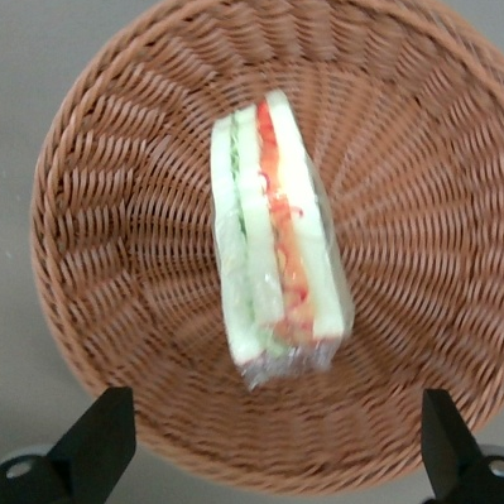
To get the basket at (503, 183) centred in the shot as soon as possible, should the camera turn left or right?
right

If the basket at (503, 183) were knocked straight sideways toward the farther of the photo's left and right edges, which edge would it head for, right or left?
left

